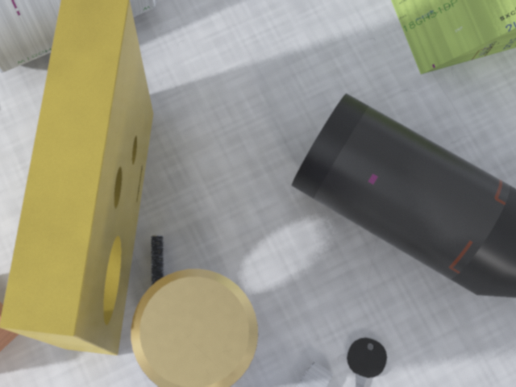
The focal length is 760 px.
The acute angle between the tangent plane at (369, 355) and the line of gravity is 90 deg.
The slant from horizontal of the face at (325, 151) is 27 deg.
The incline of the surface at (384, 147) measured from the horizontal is 7 deg.
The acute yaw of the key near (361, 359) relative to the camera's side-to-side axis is 61 deg.
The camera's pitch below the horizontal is 75 deg.
